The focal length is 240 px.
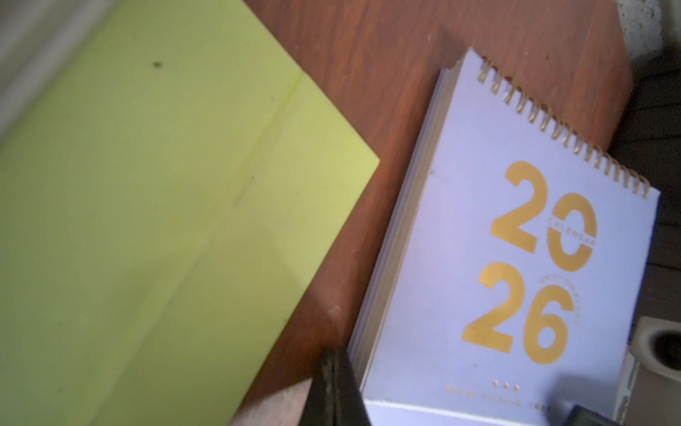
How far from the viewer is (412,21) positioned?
9.4 centimetres

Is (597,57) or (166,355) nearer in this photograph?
(166,355)

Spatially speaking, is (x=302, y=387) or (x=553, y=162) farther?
(x=553, y=162)

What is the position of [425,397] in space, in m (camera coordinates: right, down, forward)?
(0.036, 0.070, 0.097)

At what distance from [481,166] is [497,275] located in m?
0.045

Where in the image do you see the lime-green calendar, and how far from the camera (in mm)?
[166,221], 62 mm

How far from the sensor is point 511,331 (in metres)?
0.109

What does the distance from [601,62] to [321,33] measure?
0.854 feet

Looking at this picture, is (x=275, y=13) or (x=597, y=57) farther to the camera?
(x=597, y=57)

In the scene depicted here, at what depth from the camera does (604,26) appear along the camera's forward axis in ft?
0.616

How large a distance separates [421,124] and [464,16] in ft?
0.166

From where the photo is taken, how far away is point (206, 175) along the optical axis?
6.5 cm

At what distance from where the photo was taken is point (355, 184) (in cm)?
8.9

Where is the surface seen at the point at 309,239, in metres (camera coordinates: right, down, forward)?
(-0.010, 0.008, 0.083)

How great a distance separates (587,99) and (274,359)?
28.3cm

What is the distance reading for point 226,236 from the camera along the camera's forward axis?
0.229 feet

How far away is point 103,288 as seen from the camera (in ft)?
0.189

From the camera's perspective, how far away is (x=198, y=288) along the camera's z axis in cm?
6.8
